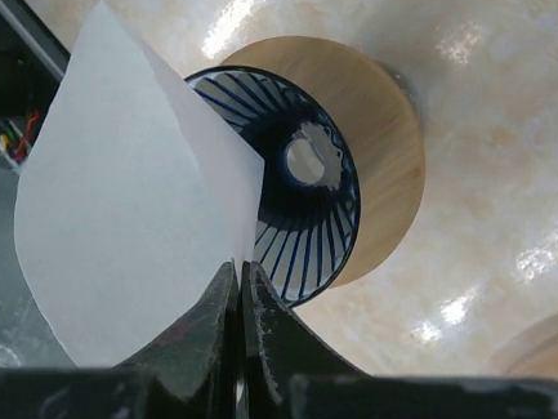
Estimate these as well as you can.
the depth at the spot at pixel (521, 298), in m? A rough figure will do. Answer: 0.35
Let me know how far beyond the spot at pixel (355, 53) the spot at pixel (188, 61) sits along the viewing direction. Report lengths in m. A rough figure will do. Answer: 0.19
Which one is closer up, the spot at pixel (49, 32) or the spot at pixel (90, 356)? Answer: spot at pixel (90, 356)
